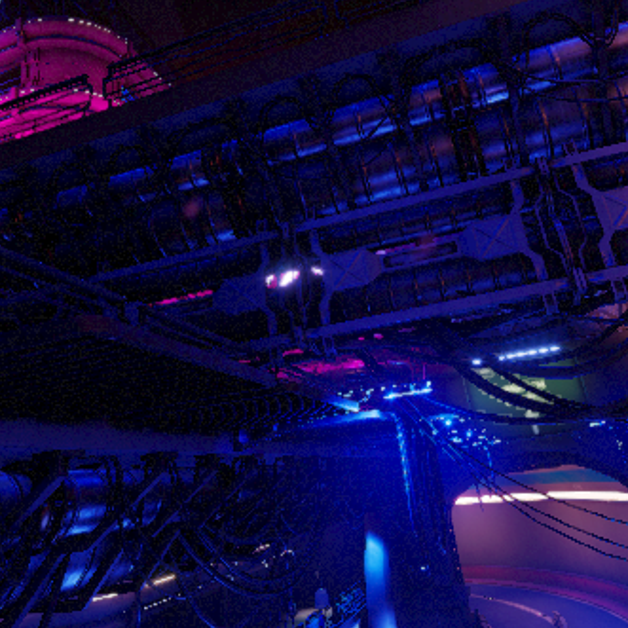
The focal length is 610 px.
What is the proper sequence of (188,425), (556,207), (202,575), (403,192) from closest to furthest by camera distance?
(188,425)
(556,207)
(403,192)
(202,575)

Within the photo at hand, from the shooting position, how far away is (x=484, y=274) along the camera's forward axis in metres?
11.4

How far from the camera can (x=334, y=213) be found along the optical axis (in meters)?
12.9

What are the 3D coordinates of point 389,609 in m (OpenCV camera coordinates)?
(4.26, 16.45, 37.88)

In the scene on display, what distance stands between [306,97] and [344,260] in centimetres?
333

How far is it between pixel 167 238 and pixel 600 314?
1591 inches

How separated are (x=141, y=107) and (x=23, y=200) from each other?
13.3ft

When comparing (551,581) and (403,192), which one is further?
(551,581)

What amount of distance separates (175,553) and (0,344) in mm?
9576

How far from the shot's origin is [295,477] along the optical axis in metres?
15.7

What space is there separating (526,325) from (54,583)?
143 feet

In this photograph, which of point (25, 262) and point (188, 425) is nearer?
point (25, 262)

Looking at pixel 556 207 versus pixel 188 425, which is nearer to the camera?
pixel 188 425

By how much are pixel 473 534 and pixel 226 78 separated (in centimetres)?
7388

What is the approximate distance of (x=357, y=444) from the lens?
1789cm

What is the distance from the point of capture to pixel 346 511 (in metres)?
23.8

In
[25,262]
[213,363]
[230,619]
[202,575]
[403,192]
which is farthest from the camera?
[230,619]

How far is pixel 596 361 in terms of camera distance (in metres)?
10.7

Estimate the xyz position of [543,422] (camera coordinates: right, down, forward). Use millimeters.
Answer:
(3895, 1732, 10889)

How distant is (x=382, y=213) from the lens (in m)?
11.8

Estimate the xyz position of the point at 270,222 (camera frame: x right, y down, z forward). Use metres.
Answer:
(-0.96, -2.07, 13.10)

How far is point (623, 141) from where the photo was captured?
11365 mm

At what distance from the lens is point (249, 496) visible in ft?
42.6
